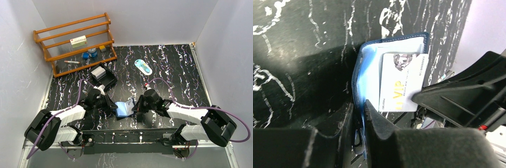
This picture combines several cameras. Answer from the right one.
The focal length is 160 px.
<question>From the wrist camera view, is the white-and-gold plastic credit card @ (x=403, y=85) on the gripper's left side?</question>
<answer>No.</answer>
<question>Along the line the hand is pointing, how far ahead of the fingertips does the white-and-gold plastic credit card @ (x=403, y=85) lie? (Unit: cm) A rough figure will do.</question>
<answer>4 centimetres.</answer>
